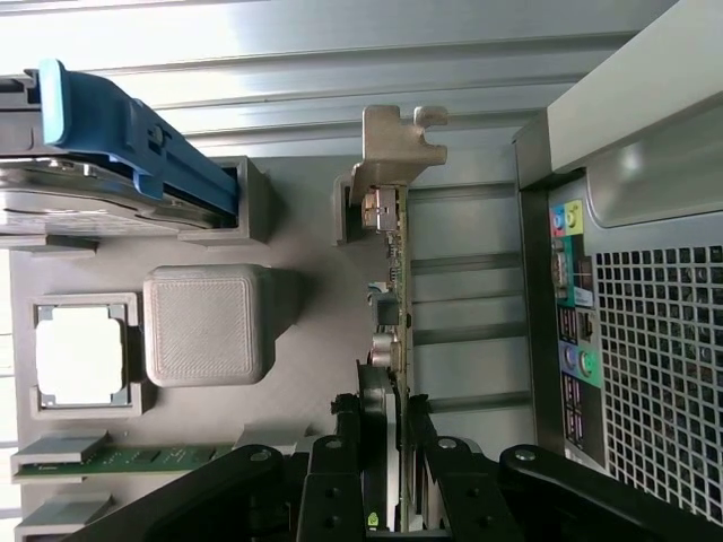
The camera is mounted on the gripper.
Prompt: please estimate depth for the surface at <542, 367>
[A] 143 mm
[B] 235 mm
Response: B

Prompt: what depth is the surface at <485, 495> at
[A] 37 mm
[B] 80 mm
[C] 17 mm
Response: B

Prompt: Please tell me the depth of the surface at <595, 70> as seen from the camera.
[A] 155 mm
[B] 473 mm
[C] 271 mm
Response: A

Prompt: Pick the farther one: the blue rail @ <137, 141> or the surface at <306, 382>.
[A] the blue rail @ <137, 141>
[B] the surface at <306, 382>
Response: B

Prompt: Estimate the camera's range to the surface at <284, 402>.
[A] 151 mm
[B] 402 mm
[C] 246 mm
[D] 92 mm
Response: C

